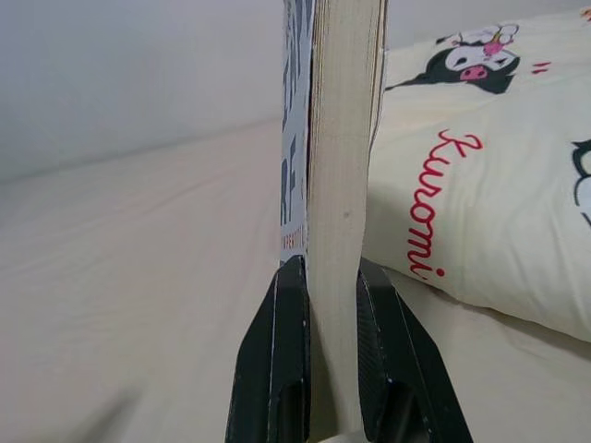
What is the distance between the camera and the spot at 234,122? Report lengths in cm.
The spot at 234,122 sits about 92.9 cm away.
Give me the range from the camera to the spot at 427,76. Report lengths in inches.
It's about 26.4 in away.
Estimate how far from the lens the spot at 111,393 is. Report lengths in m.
Looks like 0.355 m.
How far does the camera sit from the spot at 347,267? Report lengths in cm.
I'd say 8.5 cm.
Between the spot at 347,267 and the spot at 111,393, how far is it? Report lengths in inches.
Close to 14.3 in.
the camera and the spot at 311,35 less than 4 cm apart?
Nope.
